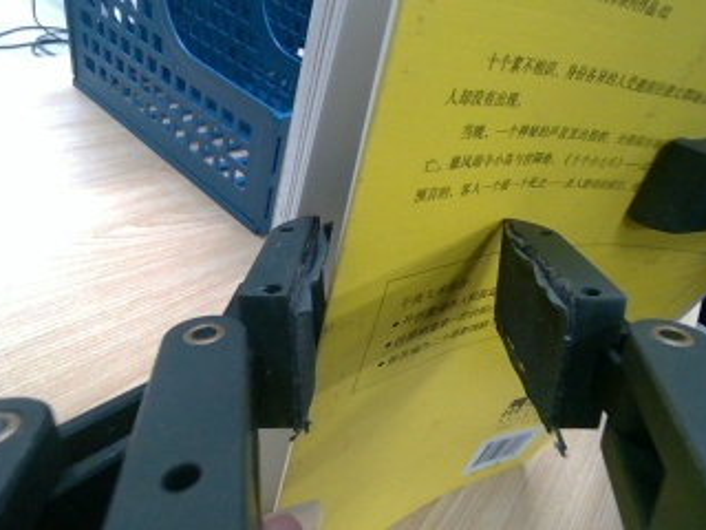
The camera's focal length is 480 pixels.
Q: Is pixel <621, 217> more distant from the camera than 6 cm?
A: Yes.
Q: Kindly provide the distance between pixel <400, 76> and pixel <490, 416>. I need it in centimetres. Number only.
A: 15.3
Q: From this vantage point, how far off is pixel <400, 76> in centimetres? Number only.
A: 7.1
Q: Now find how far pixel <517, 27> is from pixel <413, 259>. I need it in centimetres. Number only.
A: 4.5
